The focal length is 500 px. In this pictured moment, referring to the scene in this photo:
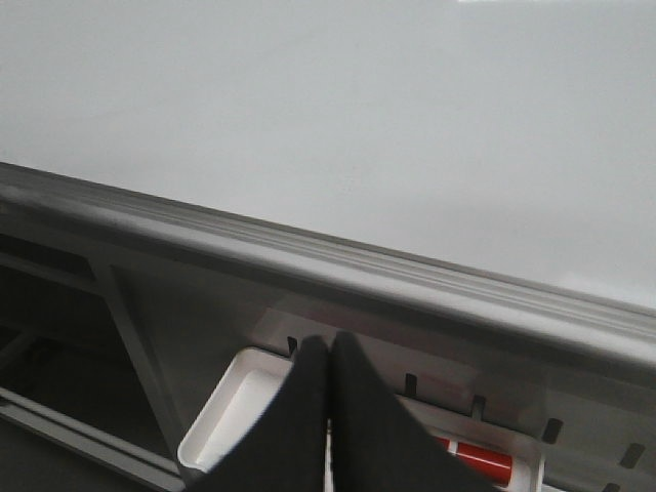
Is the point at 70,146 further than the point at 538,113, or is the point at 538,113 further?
the point at 70,146

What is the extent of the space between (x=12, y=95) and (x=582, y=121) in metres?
0.28

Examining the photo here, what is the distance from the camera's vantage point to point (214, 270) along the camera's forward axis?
9.80 inches

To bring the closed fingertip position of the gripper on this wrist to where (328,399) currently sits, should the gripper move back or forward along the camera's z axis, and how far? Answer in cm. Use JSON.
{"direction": "back", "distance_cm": 3.0}

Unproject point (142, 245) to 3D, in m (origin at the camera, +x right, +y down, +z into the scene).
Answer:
(-0.094, 0.005, 0.249)

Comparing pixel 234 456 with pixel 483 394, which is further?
pixel 483 394

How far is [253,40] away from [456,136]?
0.342ft

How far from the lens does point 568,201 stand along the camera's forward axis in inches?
7.28

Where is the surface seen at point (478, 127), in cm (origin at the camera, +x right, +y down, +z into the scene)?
(5.7, -4.2, 19.7)

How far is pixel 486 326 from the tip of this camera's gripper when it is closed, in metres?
0.10

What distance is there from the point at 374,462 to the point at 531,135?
15.8 cm

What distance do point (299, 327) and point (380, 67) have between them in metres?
0.17

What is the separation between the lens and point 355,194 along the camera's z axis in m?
0.21

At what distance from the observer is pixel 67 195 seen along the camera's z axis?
25.4 cm

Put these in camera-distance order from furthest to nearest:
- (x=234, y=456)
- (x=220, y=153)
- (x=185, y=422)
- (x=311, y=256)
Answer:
(x=185, y=422) → (x=220, y=153) → (x=311, y=256) → (x=234, y=456)

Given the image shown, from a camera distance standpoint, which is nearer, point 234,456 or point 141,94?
point 234,456

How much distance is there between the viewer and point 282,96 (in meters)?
0.23

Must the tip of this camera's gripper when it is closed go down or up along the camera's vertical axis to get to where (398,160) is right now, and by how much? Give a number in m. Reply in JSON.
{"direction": "up", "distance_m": 0.063}

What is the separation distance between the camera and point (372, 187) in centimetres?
20.9

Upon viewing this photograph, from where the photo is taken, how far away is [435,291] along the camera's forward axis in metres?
0.20

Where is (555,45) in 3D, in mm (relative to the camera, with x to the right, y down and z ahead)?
(84, -71, 190)

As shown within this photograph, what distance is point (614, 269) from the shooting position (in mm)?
179

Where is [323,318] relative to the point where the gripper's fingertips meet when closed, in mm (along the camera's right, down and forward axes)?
(-5, 10, 135)

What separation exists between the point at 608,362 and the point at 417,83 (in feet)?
0.43

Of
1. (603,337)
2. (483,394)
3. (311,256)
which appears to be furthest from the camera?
(483,394)

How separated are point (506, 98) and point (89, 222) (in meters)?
0.20

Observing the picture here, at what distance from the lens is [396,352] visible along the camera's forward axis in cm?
28.3
